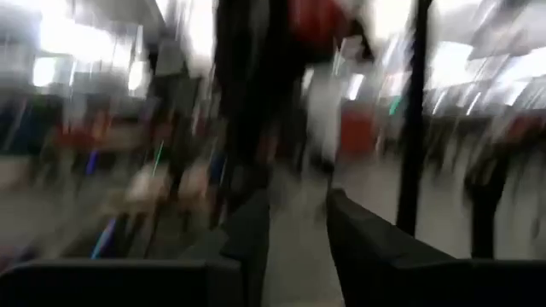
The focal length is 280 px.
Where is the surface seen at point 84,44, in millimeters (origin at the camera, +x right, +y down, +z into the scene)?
(-1968, -1146, 2821)

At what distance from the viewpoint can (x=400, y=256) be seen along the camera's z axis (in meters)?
0.060

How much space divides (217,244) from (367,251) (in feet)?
0.122

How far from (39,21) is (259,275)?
147.12 inches

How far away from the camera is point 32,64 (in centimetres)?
266.7

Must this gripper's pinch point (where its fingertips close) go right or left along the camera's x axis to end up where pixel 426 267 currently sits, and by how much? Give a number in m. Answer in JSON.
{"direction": "right", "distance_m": 0.017}

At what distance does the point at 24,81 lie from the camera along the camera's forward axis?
103.52 inches

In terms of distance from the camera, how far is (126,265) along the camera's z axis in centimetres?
3.5

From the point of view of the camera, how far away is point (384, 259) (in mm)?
61

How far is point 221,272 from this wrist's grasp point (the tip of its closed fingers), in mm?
70

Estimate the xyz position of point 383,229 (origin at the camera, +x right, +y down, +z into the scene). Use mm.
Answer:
(29, 20, 73)

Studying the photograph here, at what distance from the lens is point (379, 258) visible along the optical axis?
0.063 metres

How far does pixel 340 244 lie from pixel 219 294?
0.055m

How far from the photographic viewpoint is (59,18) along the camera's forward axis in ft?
8.983

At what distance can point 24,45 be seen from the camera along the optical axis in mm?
2655

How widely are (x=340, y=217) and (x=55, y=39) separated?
3.662 meters

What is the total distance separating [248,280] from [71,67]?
3517 millimetres

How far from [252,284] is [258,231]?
13mm

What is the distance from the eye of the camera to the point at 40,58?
2693mm

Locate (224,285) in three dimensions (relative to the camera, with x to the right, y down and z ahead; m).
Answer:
(-0.008, 0.020, 0.044)
